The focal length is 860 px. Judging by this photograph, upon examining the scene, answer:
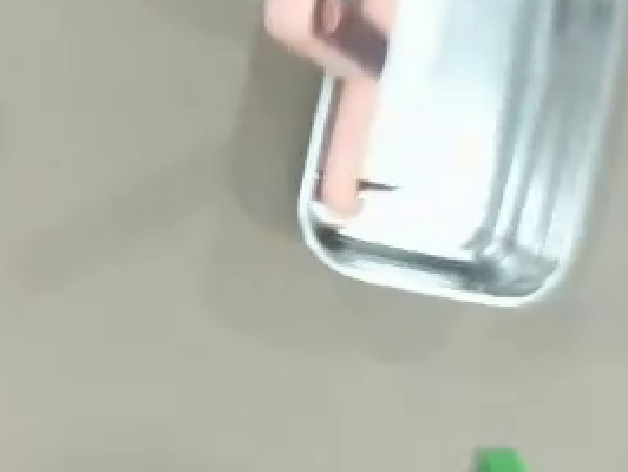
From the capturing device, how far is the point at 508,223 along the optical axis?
1.391 feet

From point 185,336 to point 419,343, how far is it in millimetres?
118

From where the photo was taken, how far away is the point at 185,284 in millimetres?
406

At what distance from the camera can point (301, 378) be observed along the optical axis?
1.390 ft

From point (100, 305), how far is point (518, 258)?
0.202m

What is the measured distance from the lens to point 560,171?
1.294 ft

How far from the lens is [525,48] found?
1.381 ft

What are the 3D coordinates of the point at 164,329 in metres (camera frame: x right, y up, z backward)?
(-0.072, -0.045, -0.407)

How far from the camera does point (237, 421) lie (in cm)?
42.1

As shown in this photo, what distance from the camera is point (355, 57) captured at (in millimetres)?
293

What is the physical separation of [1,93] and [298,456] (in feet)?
0.763

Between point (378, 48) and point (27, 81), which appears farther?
point (27, 81)

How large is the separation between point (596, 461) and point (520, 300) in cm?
15.0

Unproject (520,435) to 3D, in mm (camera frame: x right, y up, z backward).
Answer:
(114, -108, -452)

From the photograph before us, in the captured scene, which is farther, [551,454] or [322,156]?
[551,454]

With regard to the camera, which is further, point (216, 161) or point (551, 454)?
point (551, 454)

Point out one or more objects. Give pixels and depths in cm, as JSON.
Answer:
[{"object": "pan", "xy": [475, 109], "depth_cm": 42.2}]

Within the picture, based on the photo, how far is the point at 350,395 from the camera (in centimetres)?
43.0
